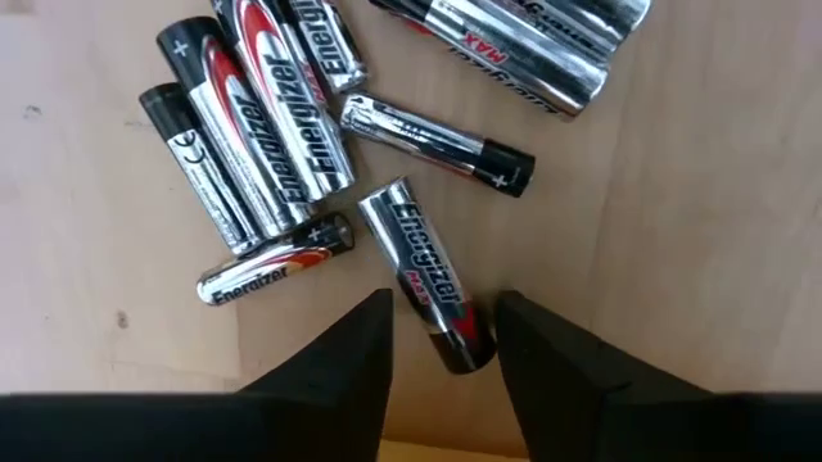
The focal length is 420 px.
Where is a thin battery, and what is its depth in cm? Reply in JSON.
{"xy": [163, 102], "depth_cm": 9.0}
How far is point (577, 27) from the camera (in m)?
0.074
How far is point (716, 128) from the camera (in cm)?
8.6
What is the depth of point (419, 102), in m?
0.092
